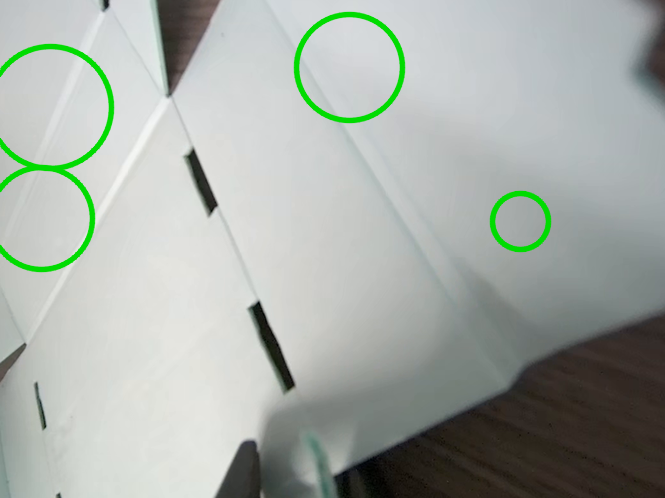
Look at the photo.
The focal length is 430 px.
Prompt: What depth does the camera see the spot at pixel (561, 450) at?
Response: 3.1 in

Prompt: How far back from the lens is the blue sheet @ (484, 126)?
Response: 2.6 in

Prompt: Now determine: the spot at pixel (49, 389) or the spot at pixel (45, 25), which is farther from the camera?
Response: The spot at pixel (49, 389)

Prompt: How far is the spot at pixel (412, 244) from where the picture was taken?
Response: 3.1 in

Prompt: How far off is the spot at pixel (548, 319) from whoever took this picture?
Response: 2.9 in

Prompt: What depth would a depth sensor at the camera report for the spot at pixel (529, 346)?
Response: 3.0 in

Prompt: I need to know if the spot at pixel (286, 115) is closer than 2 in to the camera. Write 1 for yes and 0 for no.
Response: 0

